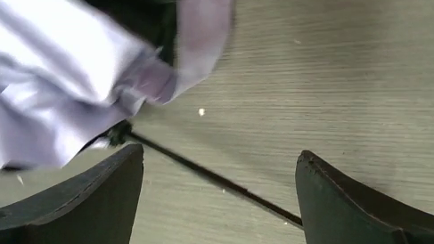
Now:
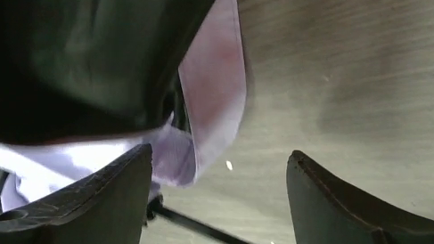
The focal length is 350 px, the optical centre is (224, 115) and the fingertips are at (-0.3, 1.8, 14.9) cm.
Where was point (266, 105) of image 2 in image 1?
[245, 59]
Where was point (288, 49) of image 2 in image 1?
[272, 13]
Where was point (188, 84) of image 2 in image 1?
[183, 15]
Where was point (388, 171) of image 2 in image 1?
[330, 124]
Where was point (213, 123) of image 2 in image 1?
[196, 53]
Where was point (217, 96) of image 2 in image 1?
[204, 31]
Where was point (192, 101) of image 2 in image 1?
[184, 29]
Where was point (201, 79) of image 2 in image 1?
[195, 14]
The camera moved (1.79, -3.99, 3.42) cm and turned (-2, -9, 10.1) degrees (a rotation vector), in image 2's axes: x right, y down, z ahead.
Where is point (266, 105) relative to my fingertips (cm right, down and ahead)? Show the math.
In image 1: (245, 59)
Lens distortion: small
With the camera's turn undone = (245, 59) rotated by (2, 9, -10.1) degrees = (290, 37)
Parallax in y = 37 - 105 = -68 px
Pixels from centre = 37 - 115 = -78 px
Depth = (focal length * move down - pixels from centre * move ahead) / parallax = (350 * (-3.99) - (-78) * 3.42) / (-68) = (-1396.5 - (-266.76)) / (-68) = -1129.74 / (-68) = 16.6 cm
Right of the camera = (x - centre x) * depth / focal length = (266 - 224) * 16.6 / 350 = 2.0 cm
Down from the camera = (y - centre y) * depth / focal length = (105 - 115) * 16.6 / 350 = -0.5 cm
Offset = (right, down, depth) - fingertips = (2.0, -0.5, 16.6) - (-0.3, 1.8, 14.9) = (2.3, -2.3, 1.7) cm
Between the fingers? no
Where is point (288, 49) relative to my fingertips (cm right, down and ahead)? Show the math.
In image 1: (272, 13)
Lens distortion: small
With the camera's turn undone = (272, 13) rotated by (2, 9, -10.1) degrees = (309, -16)
Parallax in y = -16 - 49 = -65 px
Pixels from centre = -16 - 115 = -131 px
Depth = (focal length * move down - pixels from centre * move ahead) / parallax = (350 * (-3.99) - (-131) * 3.42) / (-65) = (-1396.5 - (-448.02)) / (-65) = -948.48 / (-65) = 14.6 cm
Right of the camera = (x - centre x) * depth / focal length = (288 - 224) * 14.6 / 350 = 2.7 cm
Down from the camera = (y - centre y) * depth / focal length = (49 - 115) * 14.6 / 350 = -2.8 cm
Offset = (right, down, depth) - fingertips = (2.7, -2.8, 14.6) - (-0.3, 1.8, 14.9) = (3.0, -4.6, -0.3) cm
Between the fingers? no
